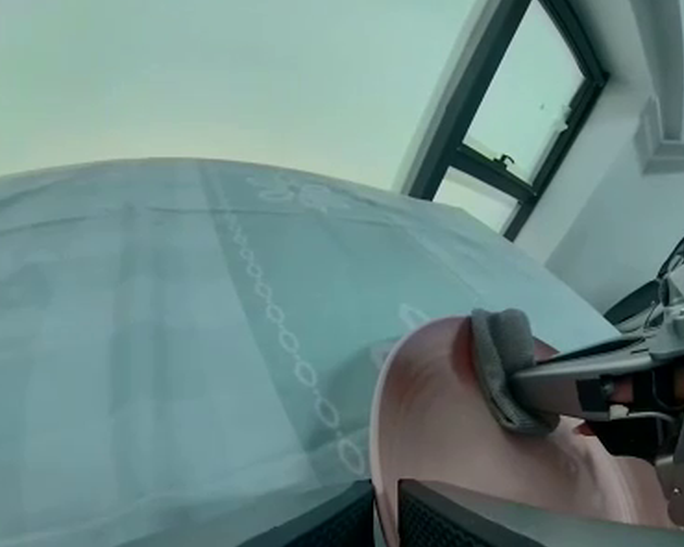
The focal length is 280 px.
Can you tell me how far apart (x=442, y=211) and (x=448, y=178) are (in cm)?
56.6

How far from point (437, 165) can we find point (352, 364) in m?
1.026

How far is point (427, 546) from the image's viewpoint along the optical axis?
5.9cm

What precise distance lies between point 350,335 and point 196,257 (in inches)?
5.49

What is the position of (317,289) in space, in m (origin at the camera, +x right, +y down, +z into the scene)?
(-0.020, 0.012, 0.231)

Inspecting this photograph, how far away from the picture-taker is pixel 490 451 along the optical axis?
124mm

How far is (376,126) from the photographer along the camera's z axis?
0.942m

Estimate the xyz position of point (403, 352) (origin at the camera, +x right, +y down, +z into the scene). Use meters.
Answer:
(0.033, 0.041, 0.141)

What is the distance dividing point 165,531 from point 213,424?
0.168ft

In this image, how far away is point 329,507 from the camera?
6.9 centimetres

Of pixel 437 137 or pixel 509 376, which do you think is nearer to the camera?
pixel 509 376

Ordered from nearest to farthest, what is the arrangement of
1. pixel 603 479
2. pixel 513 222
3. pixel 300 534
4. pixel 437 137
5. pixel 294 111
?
pixel 300 534 → pixel 603 479 → pixel 294 111 → pixel 437 137 → pixel 513 222

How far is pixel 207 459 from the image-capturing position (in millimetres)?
99

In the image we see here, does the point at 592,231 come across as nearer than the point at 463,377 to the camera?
No

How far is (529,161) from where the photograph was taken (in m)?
1.299

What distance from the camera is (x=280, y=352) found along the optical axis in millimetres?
163

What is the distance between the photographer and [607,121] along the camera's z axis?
1085 mm

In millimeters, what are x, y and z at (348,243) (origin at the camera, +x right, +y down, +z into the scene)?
(7, -36, 330)

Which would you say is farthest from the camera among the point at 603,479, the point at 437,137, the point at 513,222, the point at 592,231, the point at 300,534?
the point at 513,222

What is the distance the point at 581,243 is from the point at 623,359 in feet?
5.371

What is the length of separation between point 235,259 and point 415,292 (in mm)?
170

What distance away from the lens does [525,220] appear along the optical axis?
4.820 feet

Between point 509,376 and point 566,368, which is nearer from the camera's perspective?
point 566,368
